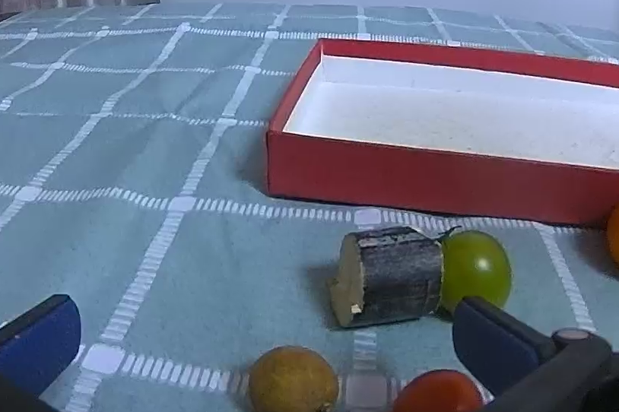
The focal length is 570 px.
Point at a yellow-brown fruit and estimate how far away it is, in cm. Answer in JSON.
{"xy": [293, 385], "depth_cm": 15.6}
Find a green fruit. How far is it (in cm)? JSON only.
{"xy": [477, 269], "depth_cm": 19.0}
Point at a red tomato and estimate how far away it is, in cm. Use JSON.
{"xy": [436, 406], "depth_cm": 14.2}
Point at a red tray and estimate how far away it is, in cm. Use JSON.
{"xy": [512, 189], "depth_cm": 24.7}
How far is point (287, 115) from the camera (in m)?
0.31
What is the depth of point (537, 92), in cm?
39.5
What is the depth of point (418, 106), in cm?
38.1
